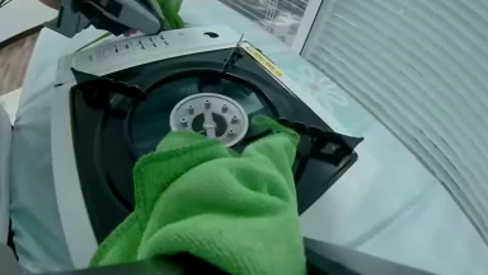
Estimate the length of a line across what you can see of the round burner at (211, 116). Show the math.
Physical size ≈ 7.0 cm
Endpoints: (174, 105), (248, 128)
Apparent size = sqrt((248 - 174)^2 + (128 - 105)^2) = 77 px
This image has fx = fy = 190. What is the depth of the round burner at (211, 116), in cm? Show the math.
Distance from the camera = focal length * physical size / apparent size = 190 * 7.0 / 77 = 17.3 cm
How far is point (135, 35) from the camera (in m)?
0.21
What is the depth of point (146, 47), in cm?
20.2
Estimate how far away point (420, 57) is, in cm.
30.6
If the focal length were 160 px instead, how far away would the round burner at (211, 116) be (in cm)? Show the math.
Distance from the camera = focal length * physical size / apparent size = 160 * 7.0 / 77 = 14.5 cm
